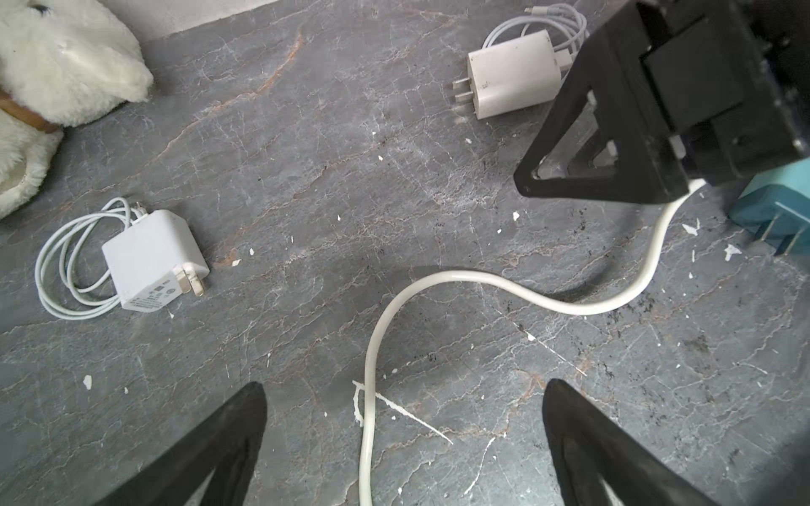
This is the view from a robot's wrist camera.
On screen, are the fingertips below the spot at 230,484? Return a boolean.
false
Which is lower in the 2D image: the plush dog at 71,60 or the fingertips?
the fingertips
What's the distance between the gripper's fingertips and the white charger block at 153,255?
20.9cm
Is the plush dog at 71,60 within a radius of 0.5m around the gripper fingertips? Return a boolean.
true
